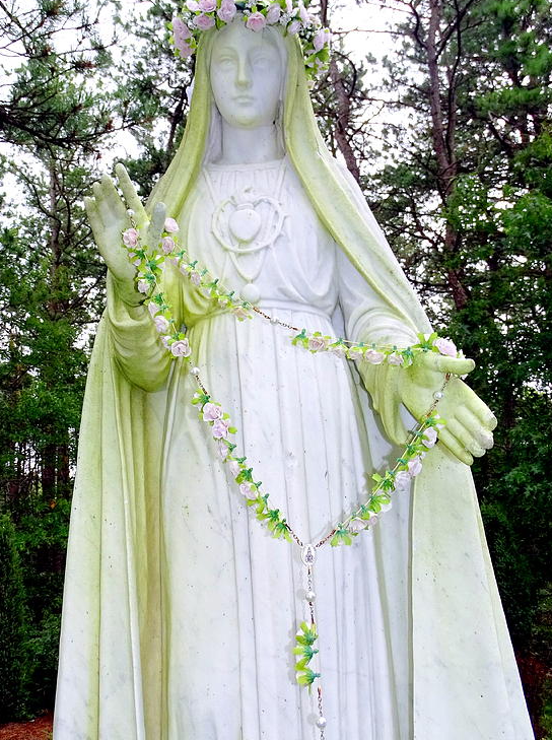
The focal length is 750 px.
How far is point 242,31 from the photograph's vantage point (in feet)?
10.2

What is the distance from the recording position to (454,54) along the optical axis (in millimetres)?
15117

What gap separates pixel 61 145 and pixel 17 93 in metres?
0.81

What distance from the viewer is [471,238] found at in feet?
43.0

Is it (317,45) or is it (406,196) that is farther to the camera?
(406,196)

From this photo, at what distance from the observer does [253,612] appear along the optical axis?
7.79 ft

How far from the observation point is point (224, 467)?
101 inches

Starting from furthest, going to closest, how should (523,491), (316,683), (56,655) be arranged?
(56,655) → (523,491) → (316,683)

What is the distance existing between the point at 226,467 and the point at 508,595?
8301mm

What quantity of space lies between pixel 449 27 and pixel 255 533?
44.5ft

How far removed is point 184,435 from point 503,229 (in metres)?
9.38

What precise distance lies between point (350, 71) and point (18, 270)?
753 centimetres

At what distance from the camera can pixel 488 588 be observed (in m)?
2.55

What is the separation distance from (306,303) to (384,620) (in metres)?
1.20

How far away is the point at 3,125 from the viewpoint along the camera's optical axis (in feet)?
22.7

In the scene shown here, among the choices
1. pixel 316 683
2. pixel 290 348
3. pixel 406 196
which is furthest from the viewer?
pixel 406 196

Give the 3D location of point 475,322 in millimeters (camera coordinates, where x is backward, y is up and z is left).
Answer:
(-10614, 663, -2788)

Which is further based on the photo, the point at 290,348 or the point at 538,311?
the point at 538,311

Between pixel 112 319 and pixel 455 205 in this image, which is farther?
pixel 455 205

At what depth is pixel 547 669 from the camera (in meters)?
10.9

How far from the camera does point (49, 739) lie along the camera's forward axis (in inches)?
393

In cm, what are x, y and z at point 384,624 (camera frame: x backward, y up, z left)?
(-253, -86, -37)

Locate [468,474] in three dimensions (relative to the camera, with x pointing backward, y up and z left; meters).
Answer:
(-2.68, -0.37, -0.68)
